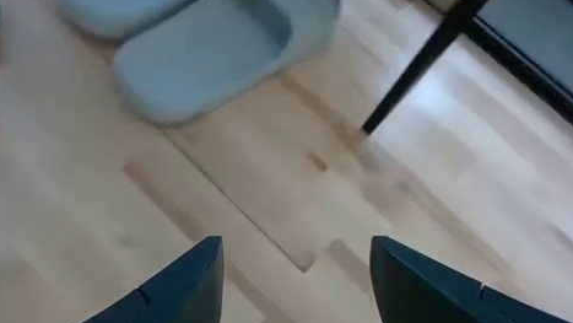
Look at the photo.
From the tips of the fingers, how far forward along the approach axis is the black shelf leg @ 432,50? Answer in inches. The black shelf leg @ 432,50 lies ahead of the gripper tips, along the gripper axis, by 7.8 inches.
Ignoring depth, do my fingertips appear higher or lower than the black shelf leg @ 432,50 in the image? The fingertips are lower in the image.
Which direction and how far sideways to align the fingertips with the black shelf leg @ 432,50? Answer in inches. The side offset from the fingertips to the black shelf leg @ 432,50 works out to 4.1 inches to the right.
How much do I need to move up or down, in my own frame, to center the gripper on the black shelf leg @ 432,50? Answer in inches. Measured in the wrist cam image, the black shelf leg @ 432,50's vertical distance from the end effector's aim line is 1.9 inches up.
